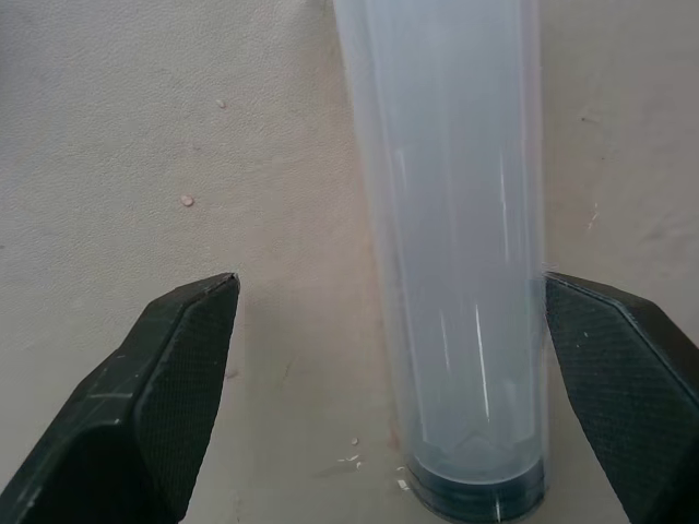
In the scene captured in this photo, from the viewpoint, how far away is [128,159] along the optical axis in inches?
4.08

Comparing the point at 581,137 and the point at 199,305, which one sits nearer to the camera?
the point at 199,305

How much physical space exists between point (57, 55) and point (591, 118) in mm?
125

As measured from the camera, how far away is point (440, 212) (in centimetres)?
8.3

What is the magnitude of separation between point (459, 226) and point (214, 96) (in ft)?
0.210

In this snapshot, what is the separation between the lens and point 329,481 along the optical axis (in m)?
0.122

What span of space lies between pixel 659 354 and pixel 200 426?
75mm

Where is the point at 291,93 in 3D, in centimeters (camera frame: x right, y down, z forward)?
(-1.4, -4.0, 10.1)

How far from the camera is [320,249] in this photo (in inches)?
4.31

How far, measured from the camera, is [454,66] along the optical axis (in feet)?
0.253

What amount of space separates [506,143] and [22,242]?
116 mm

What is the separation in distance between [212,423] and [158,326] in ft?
0.083

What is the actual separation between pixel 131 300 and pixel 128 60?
0.058 m

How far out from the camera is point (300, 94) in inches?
3.98

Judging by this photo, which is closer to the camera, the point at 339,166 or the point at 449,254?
the point at 449,254

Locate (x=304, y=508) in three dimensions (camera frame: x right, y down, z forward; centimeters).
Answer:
(-1.3, 6.9, 12.3)

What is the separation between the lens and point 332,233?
0.357ft

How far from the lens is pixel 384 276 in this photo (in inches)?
3.95

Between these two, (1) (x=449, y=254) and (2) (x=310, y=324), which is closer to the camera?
(1) (x=449, y=254)

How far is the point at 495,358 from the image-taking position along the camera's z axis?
0.092m

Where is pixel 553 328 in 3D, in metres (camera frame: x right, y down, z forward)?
(0.043, 0.013, 0.092)
